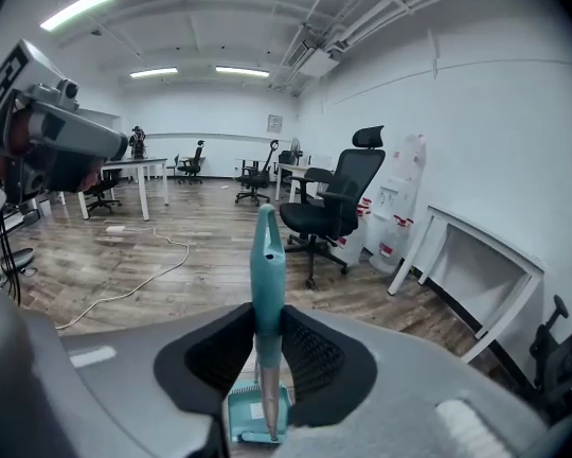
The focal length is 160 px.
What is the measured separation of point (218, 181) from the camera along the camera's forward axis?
4364 mm

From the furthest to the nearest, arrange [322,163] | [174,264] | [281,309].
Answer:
1. [322,163]
2. [174,264]
3. [281,309]

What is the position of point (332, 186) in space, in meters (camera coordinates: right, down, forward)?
(0.417, -0.383, 1.407)

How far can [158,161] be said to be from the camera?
5.492 feet

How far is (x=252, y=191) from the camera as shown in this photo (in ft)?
9.291

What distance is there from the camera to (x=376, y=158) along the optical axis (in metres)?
1.016

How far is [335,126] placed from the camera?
8.970ft

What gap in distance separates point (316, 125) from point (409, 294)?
3706 millimetres

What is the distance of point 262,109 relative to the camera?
412.0cm

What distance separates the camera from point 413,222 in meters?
1.338

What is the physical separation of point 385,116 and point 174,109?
5270 mm

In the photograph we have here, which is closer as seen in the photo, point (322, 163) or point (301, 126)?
point (322, 163)

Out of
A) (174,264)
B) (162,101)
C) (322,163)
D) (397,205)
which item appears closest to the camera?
(174,264)

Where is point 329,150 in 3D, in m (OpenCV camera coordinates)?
(0.889, -1.550, 2.972)

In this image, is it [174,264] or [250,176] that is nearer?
[174,264]

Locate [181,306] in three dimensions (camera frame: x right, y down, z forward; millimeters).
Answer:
(-601, 462, 768)

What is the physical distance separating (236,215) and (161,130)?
4332 mm

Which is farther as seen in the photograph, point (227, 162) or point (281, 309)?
point (227, 162)

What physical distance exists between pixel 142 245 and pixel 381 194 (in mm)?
2461

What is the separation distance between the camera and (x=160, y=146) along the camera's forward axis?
375.8 centimetres

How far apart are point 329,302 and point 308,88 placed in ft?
16.346

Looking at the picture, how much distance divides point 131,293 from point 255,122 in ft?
16.617

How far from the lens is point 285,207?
1306 millimetres
